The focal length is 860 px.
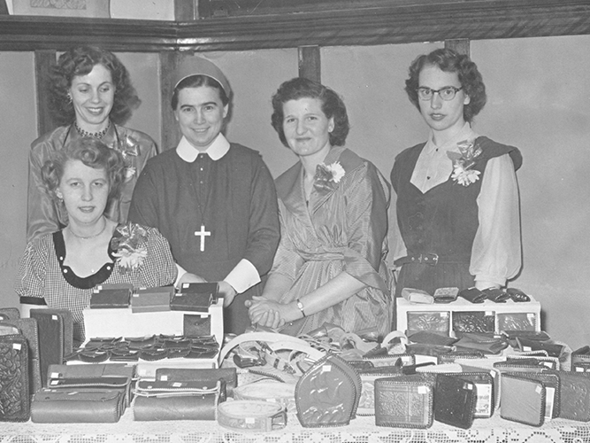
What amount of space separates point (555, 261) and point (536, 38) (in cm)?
115

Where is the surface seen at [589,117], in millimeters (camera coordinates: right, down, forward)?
(1483, -524, 4413)

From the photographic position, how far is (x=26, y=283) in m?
3.34

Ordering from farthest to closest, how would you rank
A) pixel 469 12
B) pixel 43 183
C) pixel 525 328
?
pixel 469 12 > pixel 43 183 > pixel 525 328

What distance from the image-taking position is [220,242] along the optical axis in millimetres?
3952

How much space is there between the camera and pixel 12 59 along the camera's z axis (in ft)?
14.7

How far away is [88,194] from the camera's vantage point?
134 inches

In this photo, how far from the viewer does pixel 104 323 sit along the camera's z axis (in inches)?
115

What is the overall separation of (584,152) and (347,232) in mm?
1444

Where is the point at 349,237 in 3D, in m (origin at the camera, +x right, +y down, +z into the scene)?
(0.24, 0.07, 3.80)

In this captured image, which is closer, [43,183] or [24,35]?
[43,183]

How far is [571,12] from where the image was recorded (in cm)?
431

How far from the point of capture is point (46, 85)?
14.9ft

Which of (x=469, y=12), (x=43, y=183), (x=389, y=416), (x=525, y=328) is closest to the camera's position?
(x=389, y=416)

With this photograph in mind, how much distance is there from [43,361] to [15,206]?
6.65 feet

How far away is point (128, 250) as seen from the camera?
3392 mm

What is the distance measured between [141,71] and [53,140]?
0.89 m

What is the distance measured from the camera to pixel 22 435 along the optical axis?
2.36 meters

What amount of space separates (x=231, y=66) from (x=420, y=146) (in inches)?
48.6

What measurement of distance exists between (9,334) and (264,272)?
58.5 inches

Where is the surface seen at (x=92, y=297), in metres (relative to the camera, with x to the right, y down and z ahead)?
(-0.70, 0.26, 2.94)

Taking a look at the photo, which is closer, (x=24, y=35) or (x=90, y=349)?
(x=90, y=349)

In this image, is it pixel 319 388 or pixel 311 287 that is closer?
pixel 319 388
